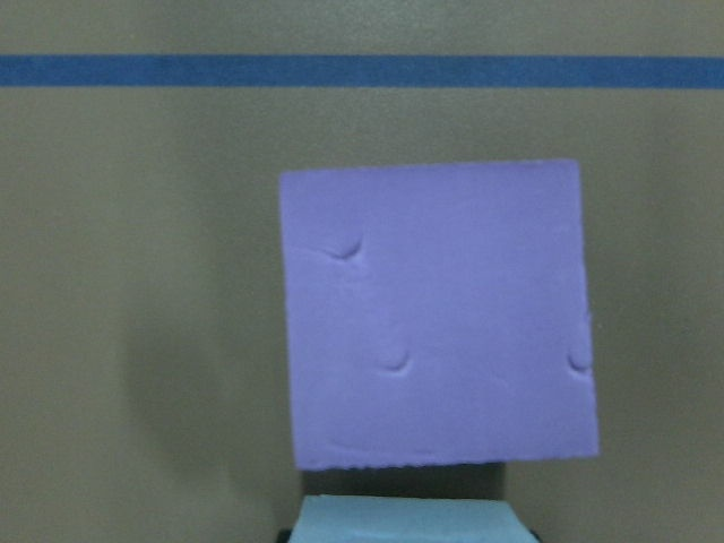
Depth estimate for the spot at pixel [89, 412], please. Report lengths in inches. 6.3
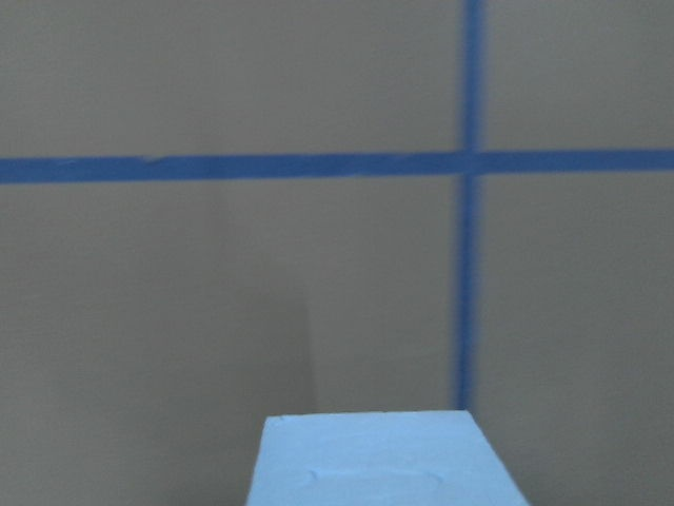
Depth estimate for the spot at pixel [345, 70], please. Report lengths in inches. 9.0
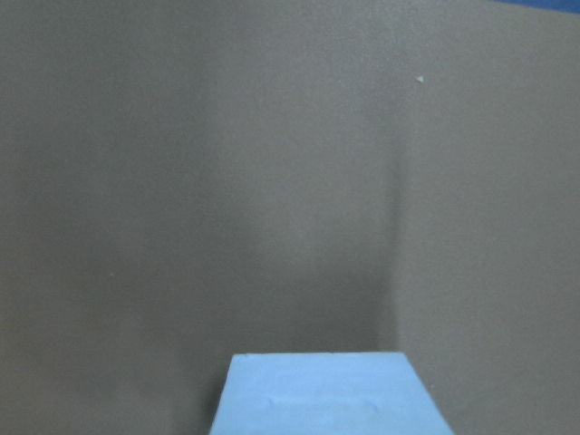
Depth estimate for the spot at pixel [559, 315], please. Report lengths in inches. 7.5
